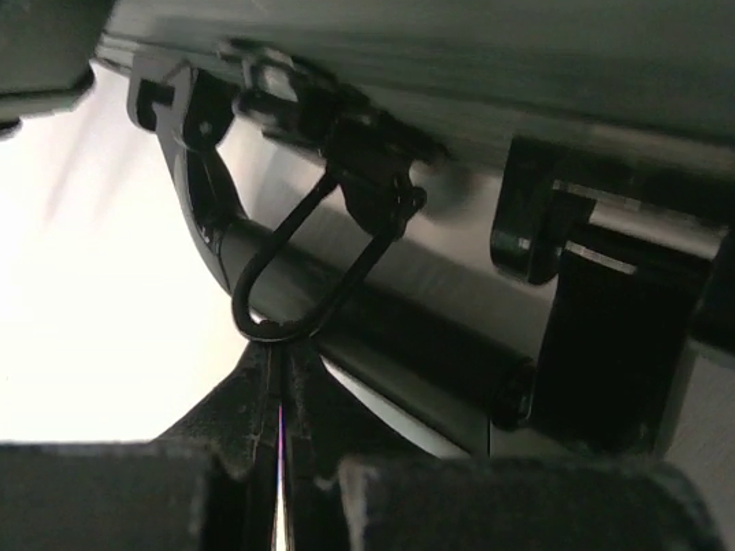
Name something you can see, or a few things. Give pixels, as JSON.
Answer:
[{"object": "black latch", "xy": [635, 291]}, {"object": "carry handle", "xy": [418, 338]}]

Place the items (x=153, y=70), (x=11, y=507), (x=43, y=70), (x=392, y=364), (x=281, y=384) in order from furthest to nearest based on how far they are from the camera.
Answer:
(x=153, y=70) > (x=392, y=364) > (x=281, y=384) > (x=43, y=70) > (x=11, y=507)

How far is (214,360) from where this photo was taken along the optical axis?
189 mm

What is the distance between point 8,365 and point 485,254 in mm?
255

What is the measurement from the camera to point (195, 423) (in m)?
0.081

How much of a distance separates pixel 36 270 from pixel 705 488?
0.286 m

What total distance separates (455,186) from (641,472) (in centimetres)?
12.0

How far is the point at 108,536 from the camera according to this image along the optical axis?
0.094 ft

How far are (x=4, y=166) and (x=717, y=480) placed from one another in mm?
376

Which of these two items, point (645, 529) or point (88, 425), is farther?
point (88, 425)

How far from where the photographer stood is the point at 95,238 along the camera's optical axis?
25.1 centimetres

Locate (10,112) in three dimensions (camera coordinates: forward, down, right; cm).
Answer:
(8.8, -2.6, -5.8)

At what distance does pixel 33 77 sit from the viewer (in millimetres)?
79

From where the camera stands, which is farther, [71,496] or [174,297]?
[174,297]

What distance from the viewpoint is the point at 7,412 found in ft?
0.887

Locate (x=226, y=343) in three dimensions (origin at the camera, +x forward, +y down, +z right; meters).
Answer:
(0.187, 0.022, -0.046)

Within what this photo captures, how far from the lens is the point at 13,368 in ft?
0.903

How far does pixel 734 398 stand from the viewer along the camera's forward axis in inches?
4.31
